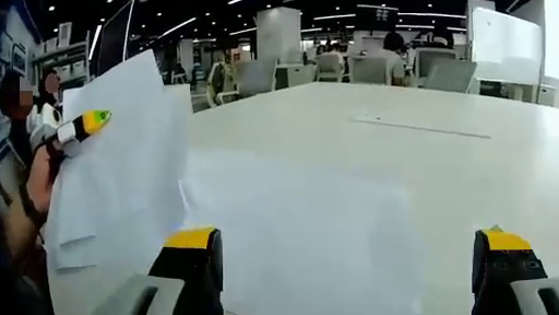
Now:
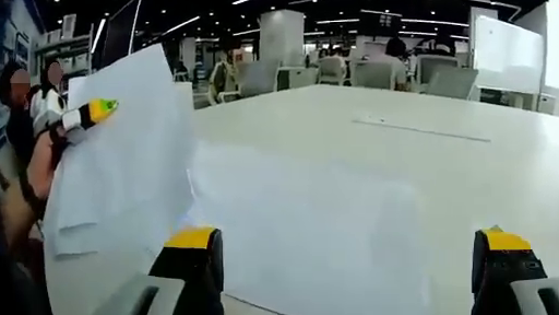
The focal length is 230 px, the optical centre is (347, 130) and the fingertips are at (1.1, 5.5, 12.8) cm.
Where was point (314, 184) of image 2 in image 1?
[309, 189]
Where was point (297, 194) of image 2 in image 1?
[291, 200]
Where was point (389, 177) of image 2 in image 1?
[384, 179]
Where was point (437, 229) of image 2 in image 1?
[433, 232]
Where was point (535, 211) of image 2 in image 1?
[534, 202]
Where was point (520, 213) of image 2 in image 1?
[518, 205]
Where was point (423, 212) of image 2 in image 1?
[419, 214]
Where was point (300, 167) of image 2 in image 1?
[295, 172]
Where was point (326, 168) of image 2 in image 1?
[321, 172]
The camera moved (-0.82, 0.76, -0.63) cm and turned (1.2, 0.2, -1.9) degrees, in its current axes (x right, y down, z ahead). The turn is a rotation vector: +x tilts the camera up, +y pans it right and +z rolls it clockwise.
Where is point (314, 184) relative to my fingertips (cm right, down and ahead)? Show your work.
In image 1: (309, 189)
Lens distortion: small
With the camera's turn undone = (309, 189) rotated by (-1.2, -0.2, 1.9) degrees = (306, 193)
Parallax in y = 193 - 184 = 9 px, too small to triangulate
Depth by eye ≈ 24.4 cm
Right of the camera ≈ -3.6 cm
Down from the camera ≈ 5.9 cm
Offset = (right, down, depth) - fingertips = (-3.6, 5.9, 24.4) - (1.1, 5.5, 12.8) = (-4.7, 0.4, 11.6) cm
Between the fingers? no
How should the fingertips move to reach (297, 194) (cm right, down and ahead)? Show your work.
In image 1: (291, 200)
Lens distortion: small
With the camera's turn undone = (291, 200) rotated by (-1.2, -0.2, 1.9) degrees = (287, 203)
Parallax in x = 287 - 297 = -10 px
Pixels from centre = 287 - 347 = -60 px
Depth = (focal length * move right - pixels from centre * move ahead) / parallax = (230 * (-0.82) - (-60) * (-0.63)) / (-10) = (-188.6 - 37.8) / (-10) = -226.4 / (-10) = 22.6 cm
Right of the camera ≈ -5.2 cm
Down from the camera ≈ 6.6 cm
Offset = (right, down, depth) - fingertips = (-5.2, 6.6, 22.6) - (1.1, 5.5, 12.8) = (-6.3, 1.1, 9.8) cm
Between the fingers? no
